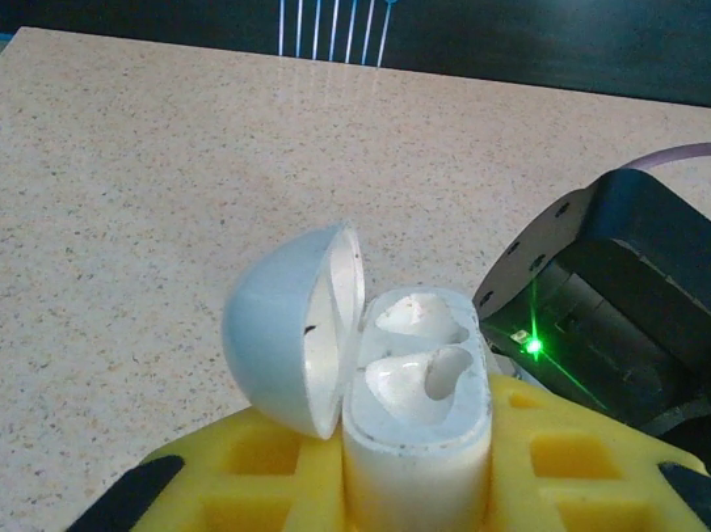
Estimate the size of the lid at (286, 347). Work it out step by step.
Actual size ≈ 2.8 cm
Endpoints: (275, 418), (306, 233)
Apparent size = √((306 − 275)² + (418 − 233)²) = 188 px
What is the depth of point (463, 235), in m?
0.443
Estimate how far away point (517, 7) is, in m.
0.563
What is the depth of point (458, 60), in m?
0.603
